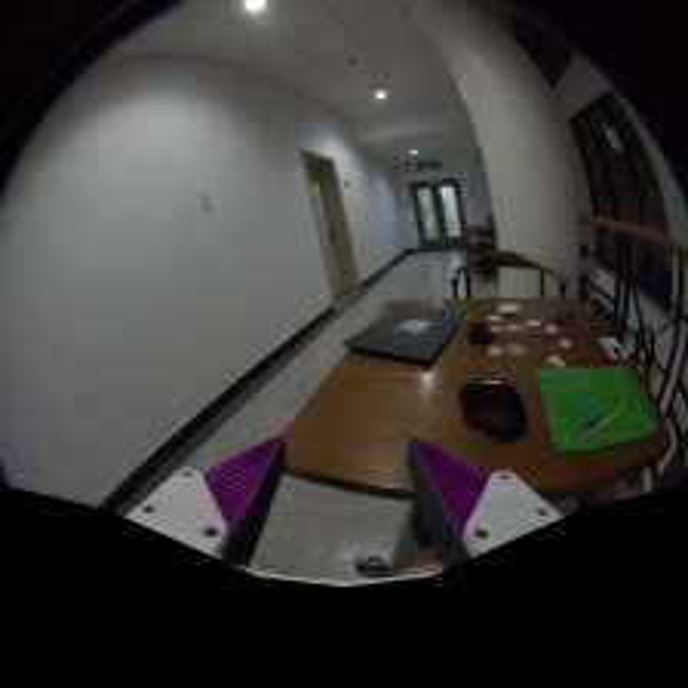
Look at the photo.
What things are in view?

Table, laptop, mouse, green mat, chair, doors, gripper fingers

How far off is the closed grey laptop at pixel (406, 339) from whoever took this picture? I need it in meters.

That's 0.61 m.

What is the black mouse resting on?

The wooden table

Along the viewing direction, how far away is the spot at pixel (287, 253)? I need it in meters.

Looks like 2.43 m.

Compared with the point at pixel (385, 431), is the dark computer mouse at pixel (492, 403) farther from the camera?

Nope

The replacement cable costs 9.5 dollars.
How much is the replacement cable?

9.5 dollars

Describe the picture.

A gripper with purple ridged fingers faces a wooden table holding several items, in a white-walled hallway with doors.

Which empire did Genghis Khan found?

The Mongol Empire

